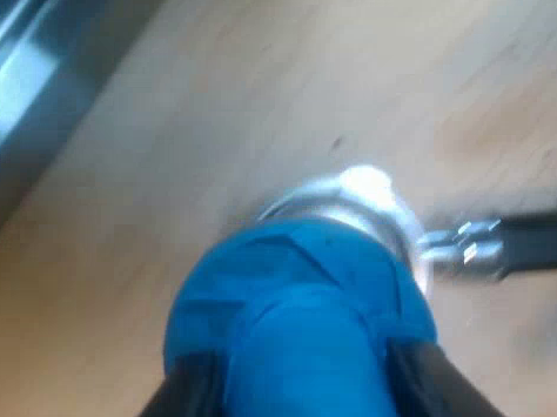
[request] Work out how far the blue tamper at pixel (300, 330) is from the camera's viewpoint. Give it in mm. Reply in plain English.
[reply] Measured from the camera, the blue tamper at pixel (300, 330) is 105 mm away.
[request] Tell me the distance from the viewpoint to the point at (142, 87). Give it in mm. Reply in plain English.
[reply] The point at (142, 87) is at a depth of 247 mm.
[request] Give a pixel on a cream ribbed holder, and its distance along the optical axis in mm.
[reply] I can't tell, because I don't see any cream ribbed holder.
